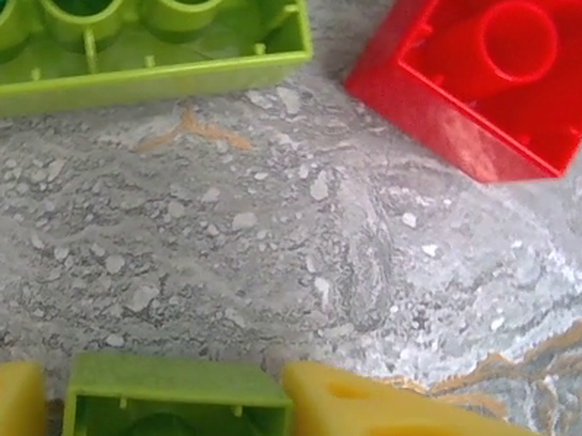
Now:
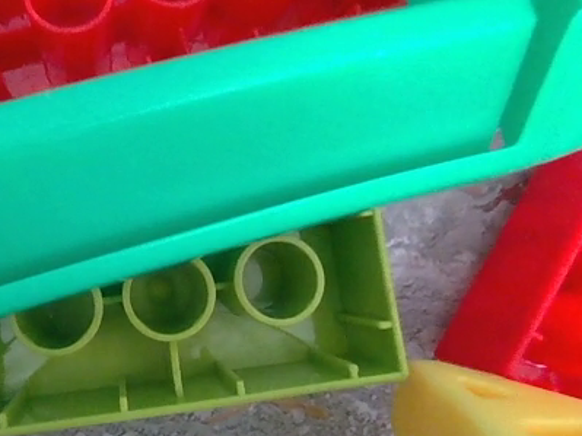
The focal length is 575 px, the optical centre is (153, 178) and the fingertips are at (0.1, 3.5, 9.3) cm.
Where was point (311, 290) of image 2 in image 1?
out of view
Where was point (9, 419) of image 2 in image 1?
out of view
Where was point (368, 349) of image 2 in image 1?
[275, 33]
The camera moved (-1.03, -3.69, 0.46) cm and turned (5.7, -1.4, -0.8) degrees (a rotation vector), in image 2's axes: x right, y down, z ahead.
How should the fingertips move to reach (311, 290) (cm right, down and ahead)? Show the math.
In image 1: out of view, so can't triangulate
Estimated depth ≈ 8.3 cm
Right of the camera = (x - centre x) * depth / focal length = (311 - 153) * 8.3 / 575 = 2.3 cm
Down from the camera = (y - centre y) * depth / focal length = (290 - 178) * 8.3 / 575 = 1.6 cm
Offset = (right, down, depth) - fingertips = (2.3, 1.6, 8.3) - (0.1, 3.5, 9.3) = (2.2, -1.9, -1.0) cm
Would the fingertips close on that exact spot? no
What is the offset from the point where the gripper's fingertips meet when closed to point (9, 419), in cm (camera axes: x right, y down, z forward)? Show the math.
In image 1: out of view, so can't triangulate
Estimated depth ≈ 7.7 cm
Right of the camera = (x - centre x) * depth / focal length = (9 - 153) * 7.7 / 575 = -1.9 cm
Down from the camera = (y - centre y) * depth / focal length = (419 - 178) * 7.7 / 575 = 3.2 cm
Offset = (right, down, depth) - fingertips = (-1.9, 3.2, 7.7) - (0.1, 3.5, 9.3) = (-2.0, -0.3, -1.6) cm
Would the fingertips close on that exact spot? maybe
